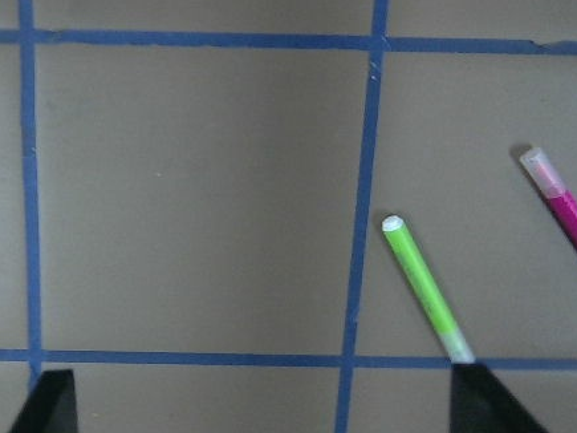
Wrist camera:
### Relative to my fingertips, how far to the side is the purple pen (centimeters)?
23.4 right

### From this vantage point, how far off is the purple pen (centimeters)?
43.6

